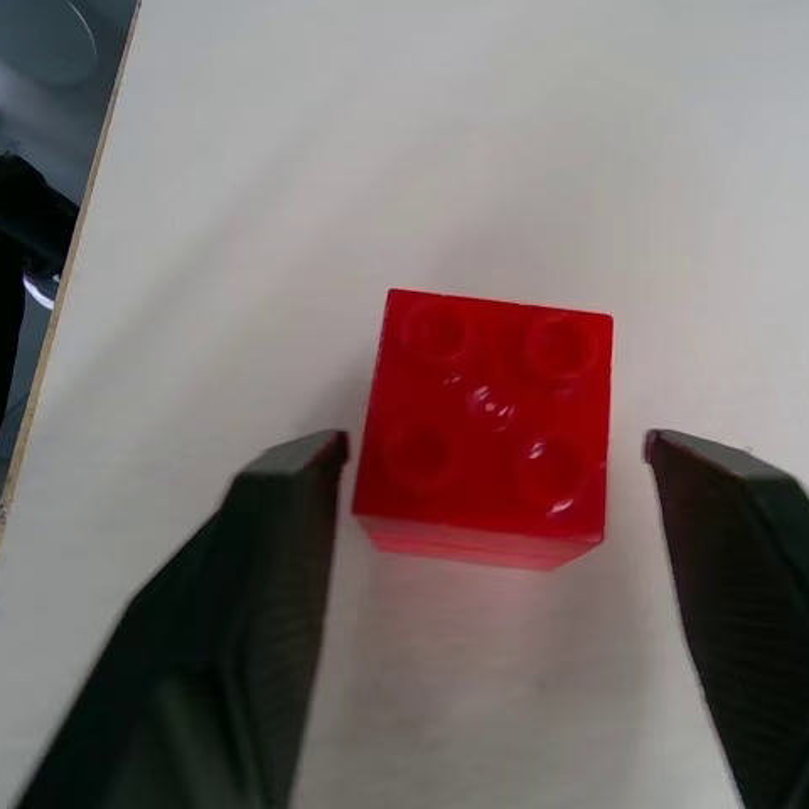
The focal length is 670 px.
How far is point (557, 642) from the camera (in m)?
0.11
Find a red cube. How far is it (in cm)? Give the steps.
Position in the image: (489, 405)
Edges: (368, 416), (606, 446)
Apparent span = sqrt((606 - 368)^2 + (446 - 416)^2) = 240 px
Physical span ≈ 3.2 cm
Distance = focal length * physical span / apparent span = 670 * 3.2 / 240 = 8.9 cm
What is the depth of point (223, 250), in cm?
13.4
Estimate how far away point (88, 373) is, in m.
0.12
